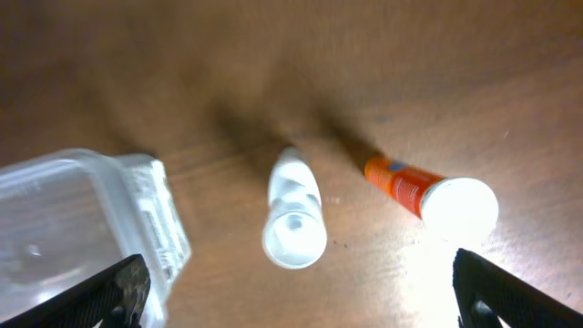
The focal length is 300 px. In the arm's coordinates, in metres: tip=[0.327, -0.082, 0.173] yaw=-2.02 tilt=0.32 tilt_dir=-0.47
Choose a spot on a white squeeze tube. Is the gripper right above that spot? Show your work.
White squeeze tube: at (294, 230)
Going straight down, the gripper lands at: (288, 216)
Error right in the image ≈ 0.004 m
Error up in the image ≈ -0.008 m
Image right, in the arm's axes = (cos(yaw), sin(yaw)) = (cos(-2.02), sin(-2.02)) = (-0.434, -0.901)
Image up, in the arm's axes = (-sin(yaw), cos(yaw)) = (0.901, -0.434)
Move = error right * image right + error up * image up = 0.004 * (-0.434, -0.901) + (-0.008) * (0.901, -0.434) = (-0.009, 0.000) m
New position = tip + move = (0.327, -0.082) + (-0.009, 0.000) = (0.318, -0.082) m
Length of the move = sqrt((-0.009)^2 + 0.000^2) = 0.009 m
Lined up (within 0.02 m)? 0.009 < 0.02, so yes
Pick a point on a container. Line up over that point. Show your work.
Container: at (87, 212)
Going straight down, the gripper lands at: (288, 216)
Error right in the image ≈ -0.194 m
Error up in the image ≈ -0.033 m
Image right, in the arm's axes = (cos(yaw), sin(yaw)) = (cos(-2.02), sin(-2.02)) = (-0.434, -0.901)
Image up, in the arm's axes = (-sin(yaw), cos(yaw)) = (0.901, -0.434)
Move = error right * image right + error up * image up = -0.194 * (-0.434, -0.901) + (-0.033) * (0.901, -0.434) = (0.054, 0.189) m
New position = tip + move = (0.327, -0.082) + (0.054, 0.189) = (0.381, 0.107) m
Length of the move = sqrt(0.054^2 + 0.189^2) = 0.197 m
Lined up before the move (within 0.02 m)? 0.197 >= 0.02, so no
